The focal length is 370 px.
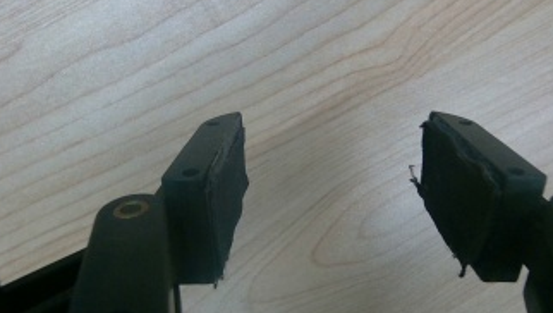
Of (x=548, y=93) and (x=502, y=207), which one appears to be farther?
(x=548, y=93)

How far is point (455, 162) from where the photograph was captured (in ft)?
0.288

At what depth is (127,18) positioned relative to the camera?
0.492 feet

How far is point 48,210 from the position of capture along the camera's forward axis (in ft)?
0.507

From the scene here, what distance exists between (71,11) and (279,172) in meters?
0.102

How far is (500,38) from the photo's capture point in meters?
0.145

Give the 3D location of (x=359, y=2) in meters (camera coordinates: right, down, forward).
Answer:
(0.034, -0.062, 0.146)

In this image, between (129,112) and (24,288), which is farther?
(129,112)

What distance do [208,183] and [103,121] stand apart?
9.3 cm

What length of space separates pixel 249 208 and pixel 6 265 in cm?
9.8

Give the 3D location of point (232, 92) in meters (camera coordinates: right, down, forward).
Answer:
(-0.017, -0.026, 0.150)

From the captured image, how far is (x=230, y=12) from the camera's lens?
0.487ft

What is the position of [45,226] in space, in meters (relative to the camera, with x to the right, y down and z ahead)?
(-0.090, 0.027, 0.155)

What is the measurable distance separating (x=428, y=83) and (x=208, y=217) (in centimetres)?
11.0

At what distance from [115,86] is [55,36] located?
30 millimetres

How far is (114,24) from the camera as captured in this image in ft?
0.493

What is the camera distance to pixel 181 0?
0.149 m

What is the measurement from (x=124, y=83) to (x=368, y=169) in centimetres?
10.2

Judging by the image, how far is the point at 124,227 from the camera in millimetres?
72

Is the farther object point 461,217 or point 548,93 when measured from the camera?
point 548,93

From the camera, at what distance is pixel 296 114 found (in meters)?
0.149
